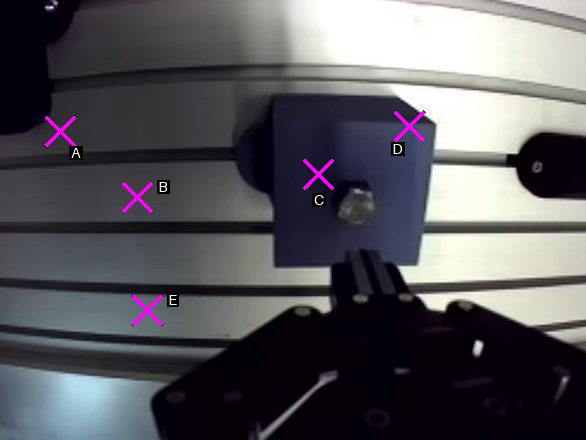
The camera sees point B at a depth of 0.28 m.
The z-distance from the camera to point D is 0.19 m.
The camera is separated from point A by 0.26 m.
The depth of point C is 0.20 m.
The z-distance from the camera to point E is 0.32 m.
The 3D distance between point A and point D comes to 0.21 m.
